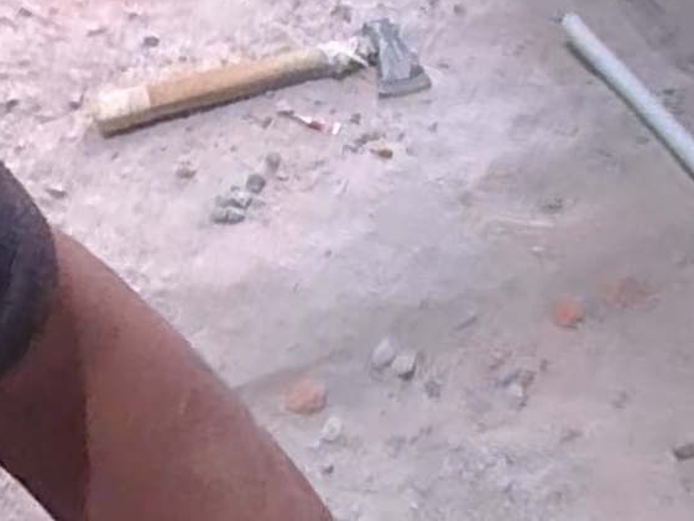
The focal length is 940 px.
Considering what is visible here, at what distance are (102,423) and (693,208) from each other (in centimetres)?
61.0

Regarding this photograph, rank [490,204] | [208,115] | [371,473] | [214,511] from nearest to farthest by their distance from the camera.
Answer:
1. [214,511]
2. [371,473]
3. [490,204]
4. [208,115]

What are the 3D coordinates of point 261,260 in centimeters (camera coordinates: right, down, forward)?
(-6.6, 0.0, 71.9)

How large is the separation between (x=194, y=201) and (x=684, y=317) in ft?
1.307

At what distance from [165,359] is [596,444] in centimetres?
43.8

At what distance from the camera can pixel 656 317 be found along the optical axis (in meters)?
0.738

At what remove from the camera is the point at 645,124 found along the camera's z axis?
0.824 meters

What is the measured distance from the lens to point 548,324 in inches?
28.33

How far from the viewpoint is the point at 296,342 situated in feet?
2.245

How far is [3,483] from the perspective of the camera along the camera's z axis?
24.35 inches

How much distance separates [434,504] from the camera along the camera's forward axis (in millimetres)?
640

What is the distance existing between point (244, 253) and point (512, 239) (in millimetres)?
210

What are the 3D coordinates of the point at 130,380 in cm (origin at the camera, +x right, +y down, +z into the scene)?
(-7.1, 4.0, 30.7)

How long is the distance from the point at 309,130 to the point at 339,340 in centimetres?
22.6

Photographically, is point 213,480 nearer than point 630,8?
Yes

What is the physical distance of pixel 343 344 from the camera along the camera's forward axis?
691 millimetres

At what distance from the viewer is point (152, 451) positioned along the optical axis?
1.019 ft

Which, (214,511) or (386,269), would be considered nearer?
(214,511)

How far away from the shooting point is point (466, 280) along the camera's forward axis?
2.370ft

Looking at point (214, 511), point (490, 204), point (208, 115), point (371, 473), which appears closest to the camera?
point (214, 511)

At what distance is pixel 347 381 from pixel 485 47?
39.6 centimetres

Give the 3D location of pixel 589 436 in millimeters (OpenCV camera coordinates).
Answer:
(171, 124, 674)

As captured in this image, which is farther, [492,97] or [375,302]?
[492,97]
